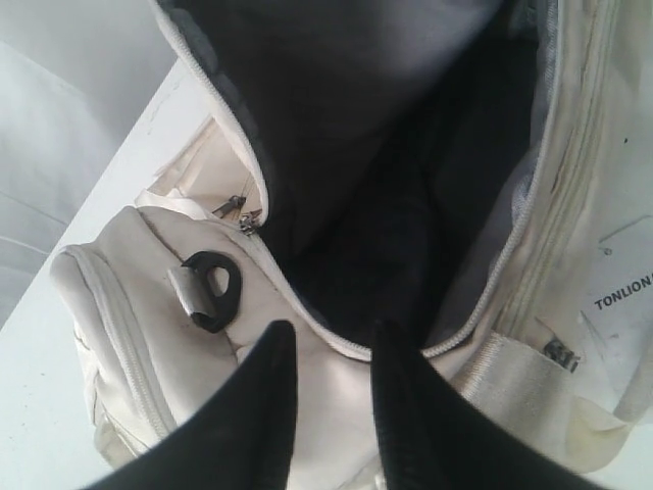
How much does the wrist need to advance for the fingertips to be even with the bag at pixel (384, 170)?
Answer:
29.3 centimeters more.
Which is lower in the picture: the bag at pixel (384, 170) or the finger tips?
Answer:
The finger tips are lower in the picture.
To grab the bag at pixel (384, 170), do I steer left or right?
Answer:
I'm going with right.
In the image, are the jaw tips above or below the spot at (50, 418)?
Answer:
In the image, the jaw tips are above the spot at (50, 418).
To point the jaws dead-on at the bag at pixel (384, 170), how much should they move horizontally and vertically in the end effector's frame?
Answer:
Go 4.6 centimeters to the right and 3.1 centimeters down.
